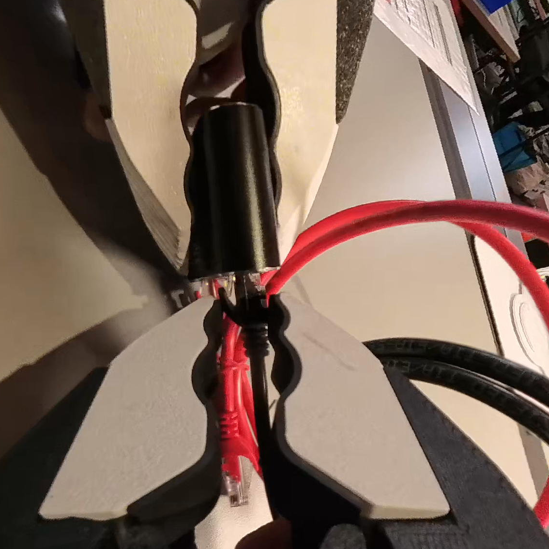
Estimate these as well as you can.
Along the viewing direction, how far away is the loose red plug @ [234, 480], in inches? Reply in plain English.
In camera coordinates, the loose red plug @ [234, 480] has a depth of 5.8 inches.

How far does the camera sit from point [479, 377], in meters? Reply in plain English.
Point [479, 377] has a depth from the camera of 0.096 meters.

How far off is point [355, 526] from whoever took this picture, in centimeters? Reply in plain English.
Looking through the camera, point [355, 526] is about 5.9 centimeters away.

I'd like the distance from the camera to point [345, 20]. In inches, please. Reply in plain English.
From the lens, point [345, 20] is about 5.5 inches away.

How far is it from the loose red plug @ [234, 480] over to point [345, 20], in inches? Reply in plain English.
The vector from the loose red plug @ [234, 480] to point [345, 20] has a length of 6.6 inches.

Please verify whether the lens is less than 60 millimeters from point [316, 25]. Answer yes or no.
no

